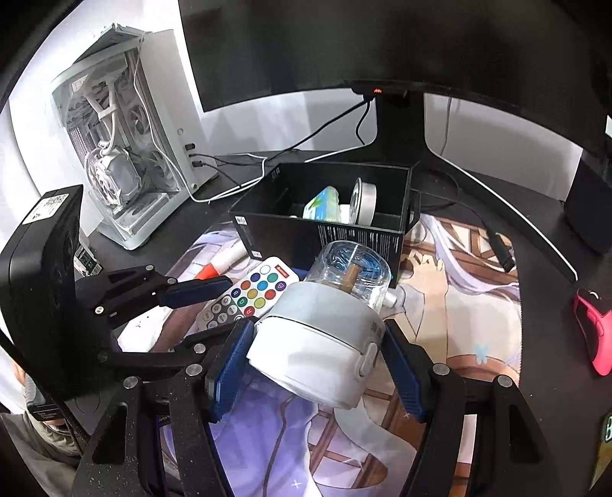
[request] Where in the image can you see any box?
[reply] (325, 233)
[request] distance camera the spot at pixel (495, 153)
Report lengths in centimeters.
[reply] 40.7
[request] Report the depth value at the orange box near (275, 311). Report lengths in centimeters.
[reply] Not in this picture
